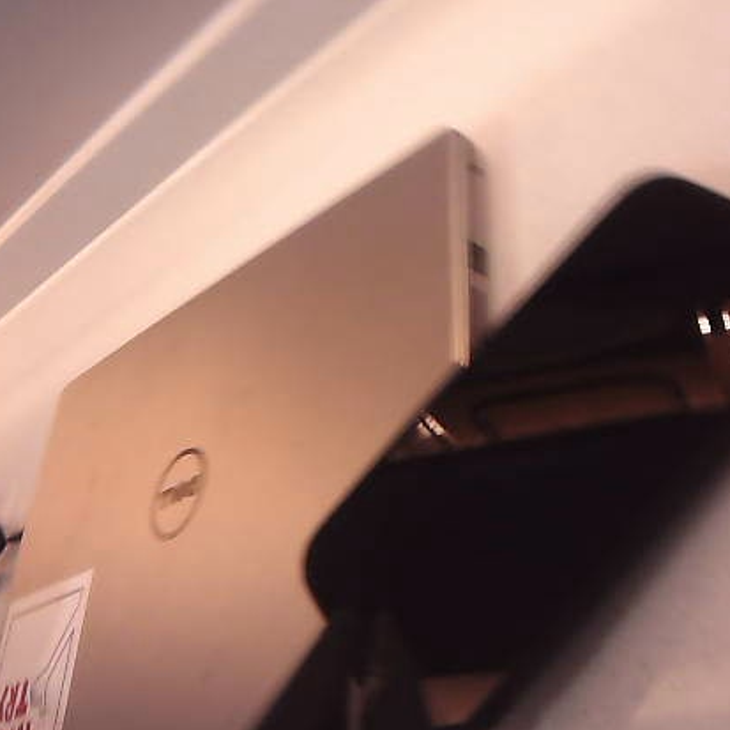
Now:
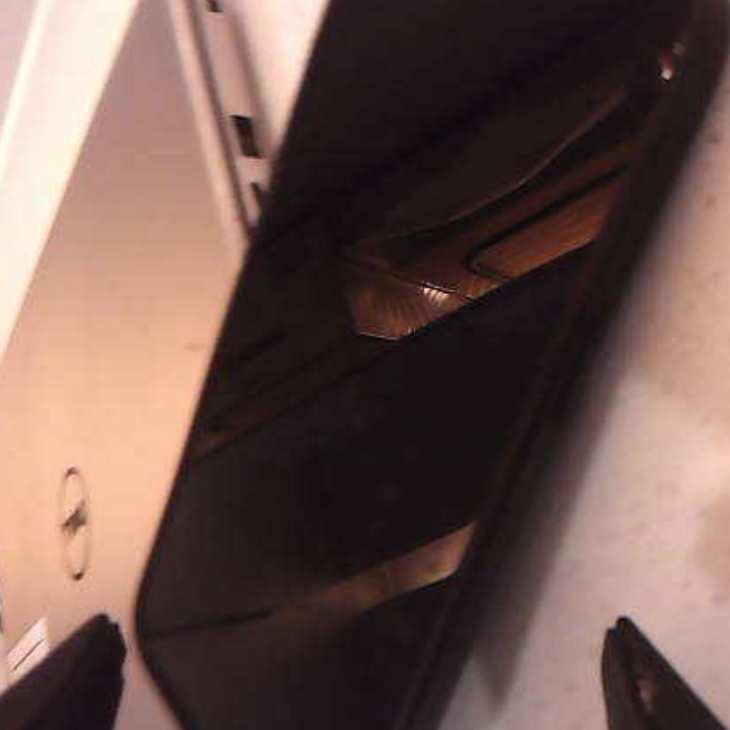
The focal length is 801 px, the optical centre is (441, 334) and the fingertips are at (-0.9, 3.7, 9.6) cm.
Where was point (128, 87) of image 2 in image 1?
[388, 197]
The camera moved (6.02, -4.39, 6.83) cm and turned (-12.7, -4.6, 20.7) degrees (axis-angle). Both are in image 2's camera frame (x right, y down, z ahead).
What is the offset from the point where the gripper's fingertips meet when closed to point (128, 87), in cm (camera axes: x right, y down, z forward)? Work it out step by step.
Match in image 1: (388, 197)
Lens distortion: small
Corrected for the turn = (388, 197) rotated by (12.7, 4.6, -20.7) degrees = (369, 27)
Disparity in x = 369 - 128 = 241 px
Pixels from centre = 369 - 441 = -72 px
Depth = (focal length * move right - pixels from centre * move ahead) / disparity = (801 * 6.02 - (-72) * 6.83) / 241 = (4822.02 - (-491.76)) / 241 = 5313.78 / 241 = 22.0 cm
Right of the camera = (x - centre x) * depth / focal length = (128 - 441) * 22.0 / 801 = -8.6 cm
Down from the camera = (y - centre y) * depth / focal length = (87 - 334) * 22.0 / 801 = -6.8 cm
From the fingertips = (right, down, depth) - fingertips = (-8.6, -6.8, 22.0) - (-0.9, 3.7, 9.6) = (-7.7, -10.5, 12.4) cm
Is that point where the fingertips would close? no
